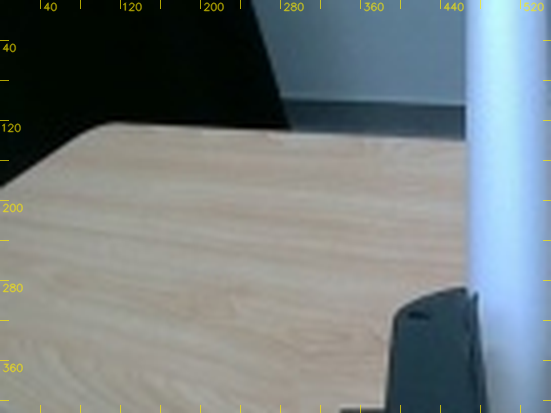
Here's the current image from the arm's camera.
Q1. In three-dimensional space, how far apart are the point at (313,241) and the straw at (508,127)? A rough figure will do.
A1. About 0.41 m, straight-line.

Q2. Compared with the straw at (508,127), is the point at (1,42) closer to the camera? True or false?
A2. false

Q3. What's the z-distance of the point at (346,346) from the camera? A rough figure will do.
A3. The depth is 0.41 m.

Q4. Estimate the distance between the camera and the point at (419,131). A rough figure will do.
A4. About 1.94 m from the camera.

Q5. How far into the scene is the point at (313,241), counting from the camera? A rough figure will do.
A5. I'd estimate 0.50 m.

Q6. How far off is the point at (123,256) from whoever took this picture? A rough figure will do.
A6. Around 0.56 m.

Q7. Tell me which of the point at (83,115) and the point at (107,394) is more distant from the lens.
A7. The point at (83,115) sits farther back.

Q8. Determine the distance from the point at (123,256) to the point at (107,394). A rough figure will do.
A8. Estimated: 0.13 m.

